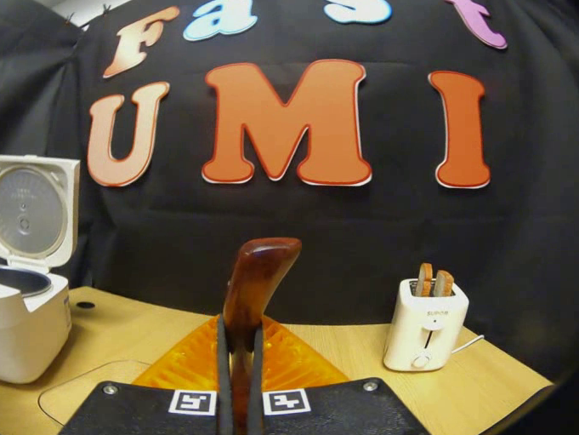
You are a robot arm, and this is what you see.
The picture puts the spot at pixel (255, 367) at a depth of 0.091 m.
The picture puts the spot at pixel (404, 309) at a depth of 0.475 m.
The picture puts the wooden spoon @ (252, 282) at a depth of 0.107 m.
The picture puts the spot at pixel (343, 90) at a depth of 0.656 m.
The picture puts the bench @ (132, 326) at a depth of 0.622 m.
The picture puts the spot at pixel (119, 255) at a depth of 0.793 m.
